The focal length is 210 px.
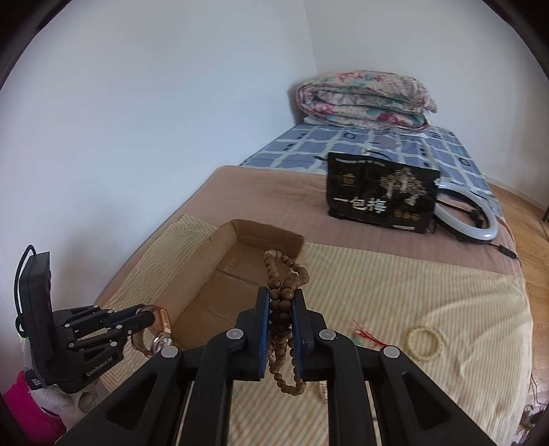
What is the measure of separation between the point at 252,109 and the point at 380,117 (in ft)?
2.098

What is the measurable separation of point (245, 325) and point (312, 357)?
3.2 cm

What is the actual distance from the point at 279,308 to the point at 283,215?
397mm

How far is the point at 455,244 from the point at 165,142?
30.85 inches

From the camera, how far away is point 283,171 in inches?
25.28

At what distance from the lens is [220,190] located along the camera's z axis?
0.623 meters

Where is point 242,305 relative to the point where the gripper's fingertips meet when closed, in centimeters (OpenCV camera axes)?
(-5.7, 7.3, 20.7)

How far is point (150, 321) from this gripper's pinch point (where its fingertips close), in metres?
0.165

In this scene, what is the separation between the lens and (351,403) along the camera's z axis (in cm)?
4.2

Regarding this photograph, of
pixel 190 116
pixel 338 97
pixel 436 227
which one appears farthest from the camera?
pixel 338 97

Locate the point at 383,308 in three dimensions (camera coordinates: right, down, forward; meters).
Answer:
(0.169, 0.110, 0.292)

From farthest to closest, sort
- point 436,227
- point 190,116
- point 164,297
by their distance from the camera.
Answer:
point 190,116 > point 436,227 > point 164,297

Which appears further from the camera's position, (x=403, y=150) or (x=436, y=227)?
(x=403, y=150)

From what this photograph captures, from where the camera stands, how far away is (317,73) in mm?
1164

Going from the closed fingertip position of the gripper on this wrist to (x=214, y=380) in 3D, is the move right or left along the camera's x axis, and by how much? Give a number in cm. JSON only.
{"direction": "left", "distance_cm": 1.9}

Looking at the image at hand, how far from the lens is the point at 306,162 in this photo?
699mm

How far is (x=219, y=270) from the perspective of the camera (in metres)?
0.396

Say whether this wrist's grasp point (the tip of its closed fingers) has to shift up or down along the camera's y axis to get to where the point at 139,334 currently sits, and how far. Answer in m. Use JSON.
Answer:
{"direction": "down", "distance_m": 0.070}

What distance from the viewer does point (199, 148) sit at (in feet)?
2.018

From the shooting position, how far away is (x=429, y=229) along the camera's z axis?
1.261 feet

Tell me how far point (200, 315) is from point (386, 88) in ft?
3.713

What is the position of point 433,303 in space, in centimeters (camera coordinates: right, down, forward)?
(26.2, 10.7, 27.0)

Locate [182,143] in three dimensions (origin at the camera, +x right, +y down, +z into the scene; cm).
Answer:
(-28.5, -28.9, 54.8)

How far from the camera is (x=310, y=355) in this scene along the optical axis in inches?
2.67

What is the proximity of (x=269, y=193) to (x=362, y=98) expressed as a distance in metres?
0.787

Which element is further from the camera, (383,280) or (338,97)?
(338,97)

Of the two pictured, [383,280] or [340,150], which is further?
[340,150]
